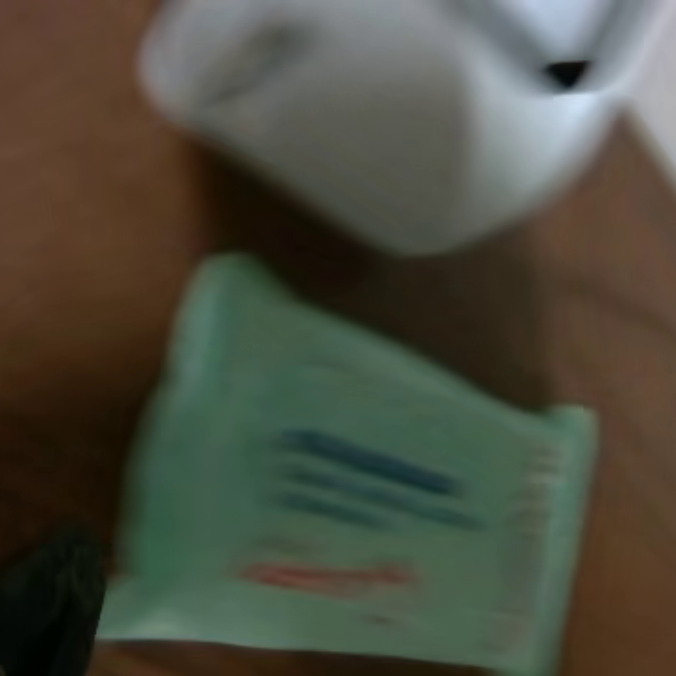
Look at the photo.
Would moving the gripper 0.1 metres in its pointing direction leave it still before the green packet? Answer yes or no. no
Does the green packet appear on the left or right relative to the tool tip? left
